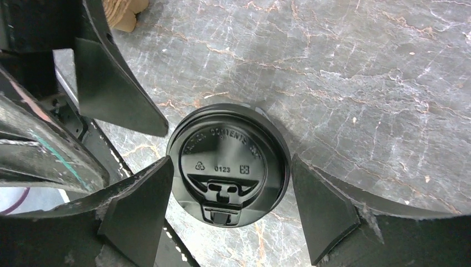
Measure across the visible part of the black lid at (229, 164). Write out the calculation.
Real size ≈ 8.6 cm
Edge pixels: (222, 104), (238, 226)
Apparent size = √((238 − 222)² + (226 − 104)²) = 123 px
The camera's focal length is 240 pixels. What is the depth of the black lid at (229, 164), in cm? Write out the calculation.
Distance from the camera = focal length × real size ÷ apparent size = 240 × 8.6 ÷ 123 = 16.8 cm
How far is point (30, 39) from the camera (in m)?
0.145
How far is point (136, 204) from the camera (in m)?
0.094
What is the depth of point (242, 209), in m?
0.163
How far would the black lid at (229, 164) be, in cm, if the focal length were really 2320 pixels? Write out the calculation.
Distance from the camera = focal length × real size ÷ apparent size = 2320 × 8.6 ÷ 123 = 162.2 cm
